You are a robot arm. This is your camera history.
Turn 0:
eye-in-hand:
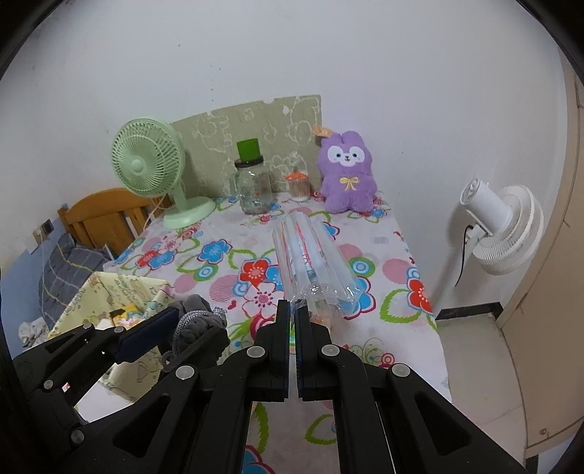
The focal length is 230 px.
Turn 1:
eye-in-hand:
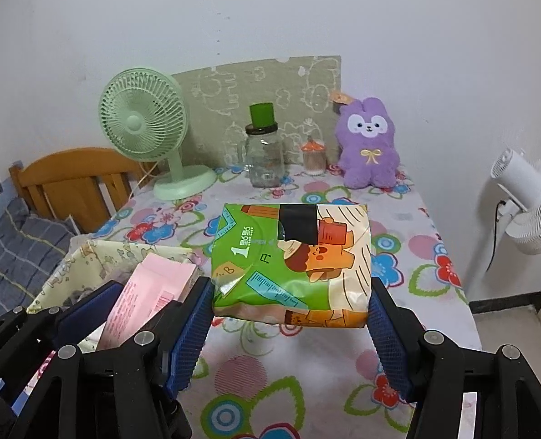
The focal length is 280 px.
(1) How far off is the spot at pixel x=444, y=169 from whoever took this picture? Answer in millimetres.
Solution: 662
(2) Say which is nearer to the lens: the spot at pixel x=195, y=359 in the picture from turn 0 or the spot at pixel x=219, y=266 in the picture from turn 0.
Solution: spot at pixel x=195, y=359 in the picture from turn 0
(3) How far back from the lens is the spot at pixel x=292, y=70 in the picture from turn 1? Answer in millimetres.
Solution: 610
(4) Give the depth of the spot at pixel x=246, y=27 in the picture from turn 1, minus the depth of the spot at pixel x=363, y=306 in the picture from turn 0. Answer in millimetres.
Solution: 264
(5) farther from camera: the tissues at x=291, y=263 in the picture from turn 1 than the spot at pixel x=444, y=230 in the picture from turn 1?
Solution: no
